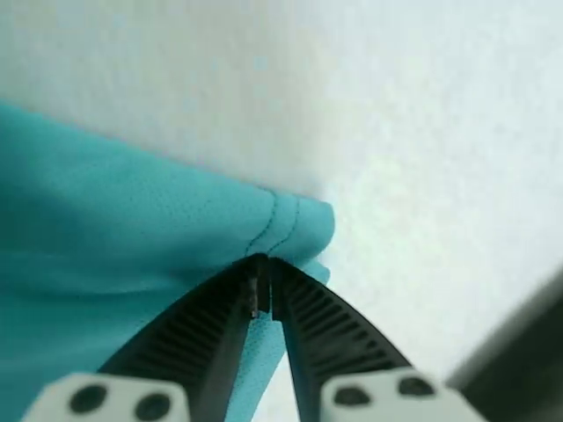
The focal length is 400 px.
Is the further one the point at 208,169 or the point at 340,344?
the point at 208,169

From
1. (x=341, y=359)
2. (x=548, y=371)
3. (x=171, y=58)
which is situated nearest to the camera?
(x=341, y=359)

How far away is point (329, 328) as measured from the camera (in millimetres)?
96

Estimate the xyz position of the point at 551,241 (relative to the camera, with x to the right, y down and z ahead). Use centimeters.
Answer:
(8.4, 1.0, 12.9)

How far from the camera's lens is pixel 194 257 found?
0.125 meters

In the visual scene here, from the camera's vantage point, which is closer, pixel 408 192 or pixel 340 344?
pixel 340 344

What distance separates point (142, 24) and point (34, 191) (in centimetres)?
5.4

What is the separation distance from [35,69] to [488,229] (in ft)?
0.461

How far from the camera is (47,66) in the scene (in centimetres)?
10.7

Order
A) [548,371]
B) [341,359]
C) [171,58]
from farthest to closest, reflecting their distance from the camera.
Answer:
[548,371] → [171,58] → [341,359]

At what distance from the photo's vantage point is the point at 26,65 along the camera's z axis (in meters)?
0.107

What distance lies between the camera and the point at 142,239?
0.118 m

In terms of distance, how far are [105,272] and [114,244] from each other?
0.037 ft

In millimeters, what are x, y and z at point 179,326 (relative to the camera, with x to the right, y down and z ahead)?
(-26, 28, 96)

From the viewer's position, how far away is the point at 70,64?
10.7 cm

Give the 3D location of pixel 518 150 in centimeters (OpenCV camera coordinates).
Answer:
(6.8, -1.8, 11.9)

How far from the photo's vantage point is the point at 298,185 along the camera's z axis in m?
0.120

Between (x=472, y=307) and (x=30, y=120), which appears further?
(x=472, y=307)

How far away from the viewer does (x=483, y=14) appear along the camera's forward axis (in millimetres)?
106

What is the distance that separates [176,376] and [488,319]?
0.108m

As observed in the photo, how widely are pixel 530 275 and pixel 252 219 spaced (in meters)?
0.094

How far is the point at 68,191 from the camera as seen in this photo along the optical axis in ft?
0.362

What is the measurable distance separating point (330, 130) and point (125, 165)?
0.059 metres
